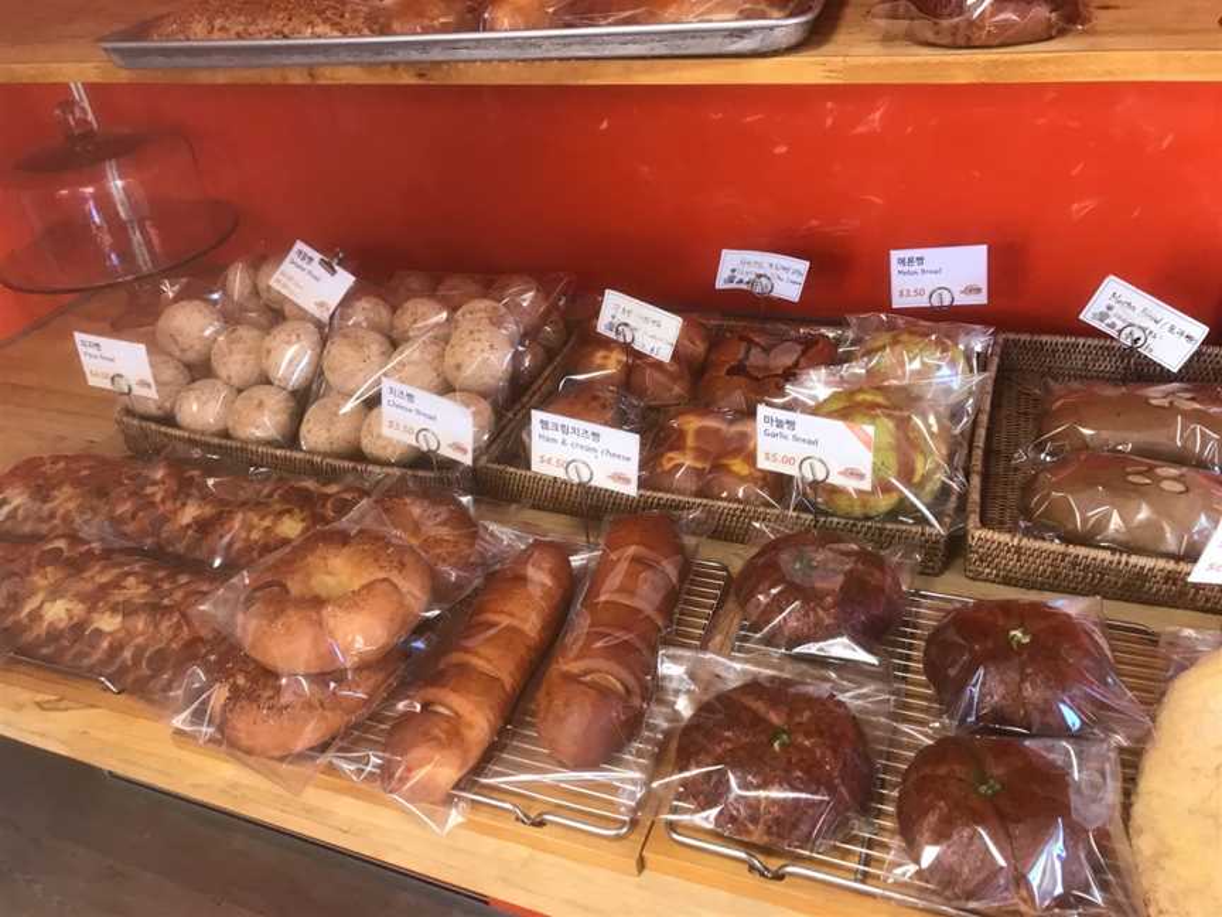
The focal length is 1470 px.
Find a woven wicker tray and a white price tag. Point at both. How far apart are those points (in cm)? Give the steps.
Woven wicker tray: pixel (722, 514), depth: about 112.9 cm
White price tag: pixel (1144, 323), depth: about 112.8 cm
Difference across the image: about 35.6 cm
Depth difference = 112.9 - 112.8 = 0.1 cm
Straight-line distance = sqrt(difference across the image^2 + depth difference^2) = sqrt(35.6^2 + 0.1^2) = 35.6 cm
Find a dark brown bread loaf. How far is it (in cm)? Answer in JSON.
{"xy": [1024, 671], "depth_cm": 95.5}
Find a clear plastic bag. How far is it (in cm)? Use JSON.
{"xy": [466, 687], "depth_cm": 101.0}
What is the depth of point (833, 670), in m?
1.028
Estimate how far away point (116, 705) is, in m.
1.104
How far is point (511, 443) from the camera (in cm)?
122.2
